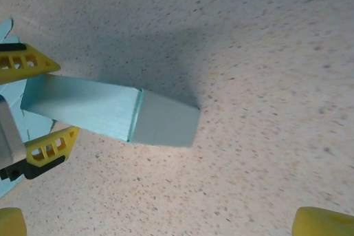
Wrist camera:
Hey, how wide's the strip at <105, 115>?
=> 1.5 inches.
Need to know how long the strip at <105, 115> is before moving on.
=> 6.9 inches.
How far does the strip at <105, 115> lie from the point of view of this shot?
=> 8.1 inches.
